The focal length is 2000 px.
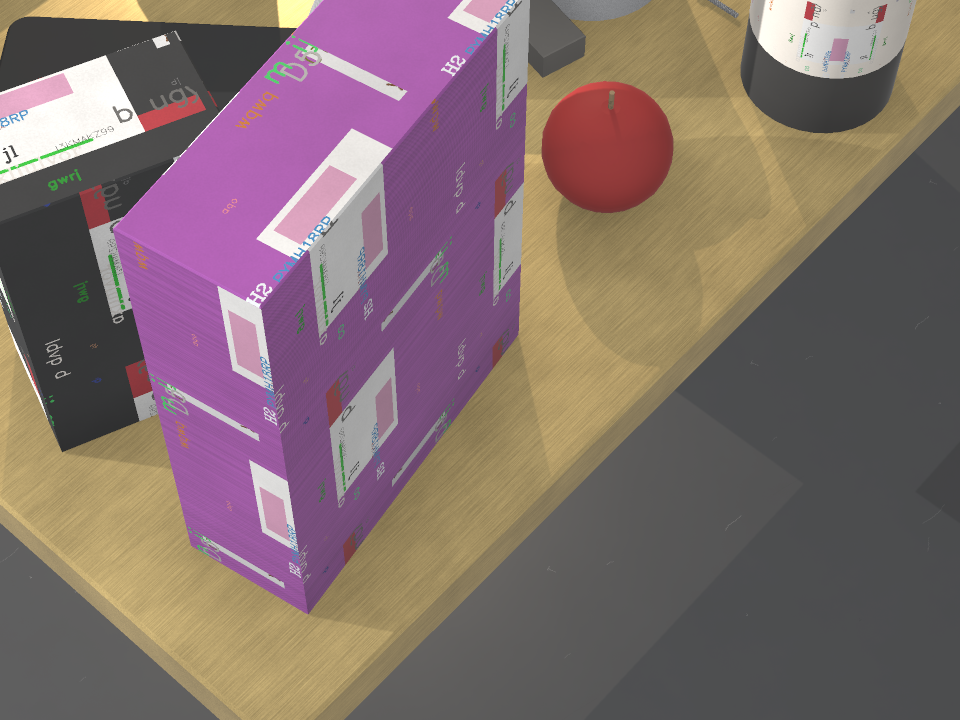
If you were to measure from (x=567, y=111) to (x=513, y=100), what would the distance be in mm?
157

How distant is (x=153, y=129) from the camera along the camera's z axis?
0.765 m

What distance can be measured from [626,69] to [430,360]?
9.83 inches

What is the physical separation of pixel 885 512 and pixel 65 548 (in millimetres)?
1018

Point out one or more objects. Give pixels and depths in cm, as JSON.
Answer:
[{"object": "block", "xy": [552, 38], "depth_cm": 98.8}]

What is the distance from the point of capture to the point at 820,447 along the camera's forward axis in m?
1.755

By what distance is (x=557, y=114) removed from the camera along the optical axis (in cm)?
92.0

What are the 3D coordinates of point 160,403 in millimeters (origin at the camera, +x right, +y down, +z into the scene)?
(-120, 16, 752)

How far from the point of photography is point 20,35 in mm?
998

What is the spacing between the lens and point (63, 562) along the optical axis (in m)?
0.850

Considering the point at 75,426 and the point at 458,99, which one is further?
the point at 75,426

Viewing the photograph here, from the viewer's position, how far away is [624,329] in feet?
2.991

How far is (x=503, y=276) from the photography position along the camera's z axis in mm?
851

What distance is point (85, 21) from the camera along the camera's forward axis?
1.004 meters

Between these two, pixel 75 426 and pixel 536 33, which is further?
pixel 536 33

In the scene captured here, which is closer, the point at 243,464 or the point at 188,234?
the point at 188,234

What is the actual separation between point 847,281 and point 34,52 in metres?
1.032

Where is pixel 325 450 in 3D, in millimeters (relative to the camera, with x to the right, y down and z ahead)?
(-59, 34, 759)
